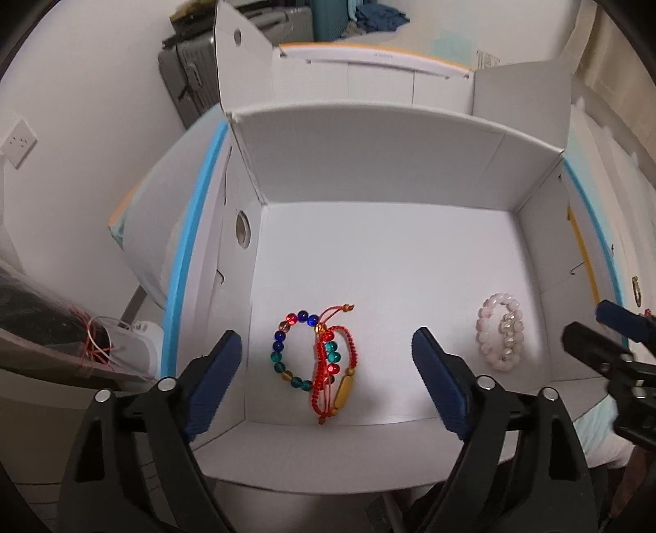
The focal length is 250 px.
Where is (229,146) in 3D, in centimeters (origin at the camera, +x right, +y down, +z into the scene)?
(-7.5, -9.5, 16.8)

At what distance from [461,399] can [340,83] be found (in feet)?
1.386

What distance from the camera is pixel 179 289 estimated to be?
114 mm

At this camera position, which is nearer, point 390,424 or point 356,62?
point 390,424

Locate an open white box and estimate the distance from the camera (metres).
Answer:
[369, 156], 0.208 metres

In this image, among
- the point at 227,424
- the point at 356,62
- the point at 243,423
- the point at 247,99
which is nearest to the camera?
the point at 227,424

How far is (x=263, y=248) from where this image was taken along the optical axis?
25.1 centimetres

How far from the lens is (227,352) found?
0.094m

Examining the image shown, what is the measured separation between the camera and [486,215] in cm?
26.3

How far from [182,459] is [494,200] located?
0.343 meters

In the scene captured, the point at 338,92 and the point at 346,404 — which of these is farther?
the point at 338,92

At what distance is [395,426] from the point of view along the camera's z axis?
0.176 m

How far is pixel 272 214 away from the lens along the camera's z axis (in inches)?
10.44

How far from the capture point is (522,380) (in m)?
0.188

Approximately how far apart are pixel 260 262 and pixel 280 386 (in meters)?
0.120

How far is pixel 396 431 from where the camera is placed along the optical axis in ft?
0.540

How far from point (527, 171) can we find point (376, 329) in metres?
0.240

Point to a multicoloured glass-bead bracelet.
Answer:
[280,336]

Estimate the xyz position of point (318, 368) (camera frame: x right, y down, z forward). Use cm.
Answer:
(-0.7, 8.4, 20.3)

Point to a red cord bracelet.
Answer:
(345,390)
